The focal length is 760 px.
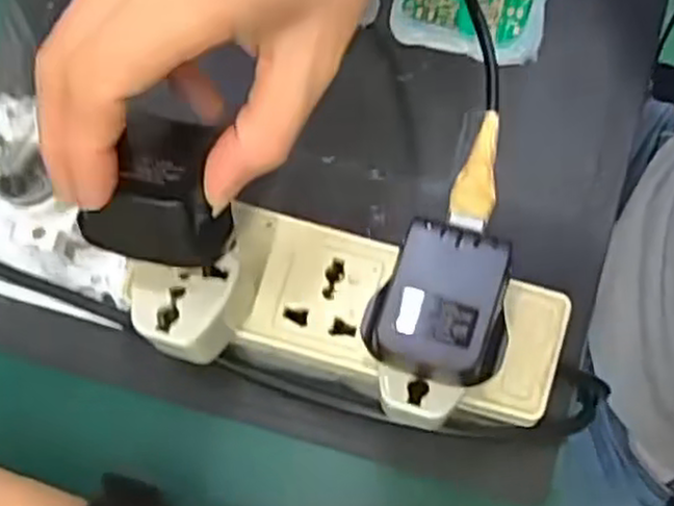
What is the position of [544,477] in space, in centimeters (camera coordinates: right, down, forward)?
(8.6, 9.3, 30.3)

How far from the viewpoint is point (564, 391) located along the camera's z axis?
1.011ft

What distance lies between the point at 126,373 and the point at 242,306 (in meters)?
0.069

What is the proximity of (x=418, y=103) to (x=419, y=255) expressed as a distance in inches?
5.24

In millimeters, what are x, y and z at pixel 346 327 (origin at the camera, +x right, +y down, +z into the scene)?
(4, 29, 297)

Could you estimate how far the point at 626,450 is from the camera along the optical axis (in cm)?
46.5

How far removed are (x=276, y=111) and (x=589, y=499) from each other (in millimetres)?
379

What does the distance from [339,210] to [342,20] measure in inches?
4.80

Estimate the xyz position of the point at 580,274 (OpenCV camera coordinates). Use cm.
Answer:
(10.6, 0.9, 32.7)

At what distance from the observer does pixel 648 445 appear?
453mm

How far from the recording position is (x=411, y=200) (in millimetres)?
342

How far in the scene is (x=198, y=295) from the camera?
0.271 meters

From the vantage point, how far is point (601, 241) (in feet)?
1.095

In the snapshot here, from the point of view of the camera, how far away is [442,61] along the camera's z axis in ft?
1.191

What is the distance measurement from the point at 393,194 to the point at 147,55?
0.160 m

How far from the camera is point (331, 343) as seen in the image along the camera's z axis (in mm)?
294

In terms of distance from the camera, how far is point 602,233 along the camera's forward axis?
0.335m
